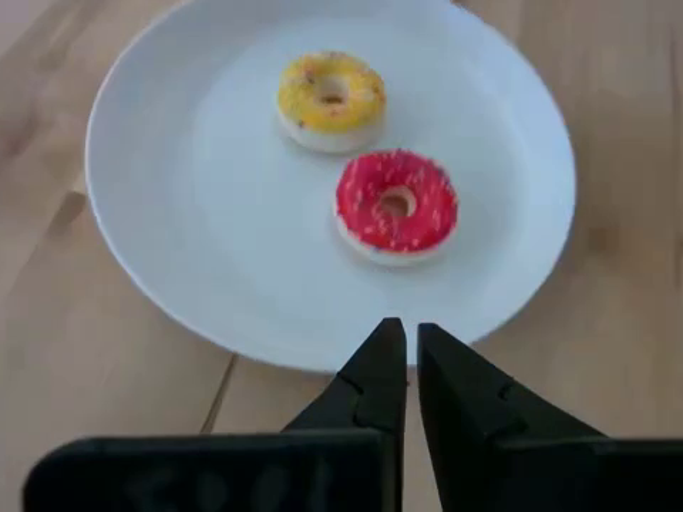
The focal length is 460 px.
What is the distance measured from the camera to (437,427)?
82 mm

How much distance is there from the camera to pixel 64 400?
0.162 m

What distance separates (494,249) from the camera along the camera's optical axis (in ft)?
0.626

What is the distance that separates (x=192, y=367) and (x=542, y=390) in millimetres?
132

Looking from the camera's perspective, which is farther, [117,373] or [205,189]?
[205,189]

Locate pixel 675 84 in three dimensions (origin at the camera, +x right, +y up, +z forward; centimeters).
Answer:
(19.7, 10.1, 25.6)

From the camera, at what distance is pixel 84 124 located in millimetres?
211

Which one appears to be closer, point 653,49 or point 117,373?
point 117,373

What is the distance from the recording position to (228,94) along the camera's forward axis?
8.56 inches

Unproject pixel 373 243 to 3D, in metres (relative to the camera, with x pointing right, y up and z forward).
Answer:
(0.012, 0.004, 0.171)

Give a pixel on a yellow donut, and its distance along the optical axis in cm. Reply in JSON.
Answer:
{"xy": [329, 97], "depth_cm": 20.6}

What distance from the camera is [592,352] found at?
0.180 m

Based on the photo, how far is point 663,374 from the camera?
7.01 inches

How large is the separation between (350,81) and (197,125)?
0.070 meters

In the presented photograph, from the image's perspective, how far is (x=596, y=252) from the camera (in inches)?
7.91

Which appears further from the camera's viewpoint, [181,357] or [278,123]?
[278,123]

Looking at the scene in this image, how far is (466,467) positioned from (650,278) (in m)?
0.178

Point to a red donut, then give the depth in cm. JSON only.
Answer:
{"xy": [396, 202], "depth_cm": 18.6}

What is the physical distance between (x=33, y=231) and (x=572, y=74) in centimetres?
27.4
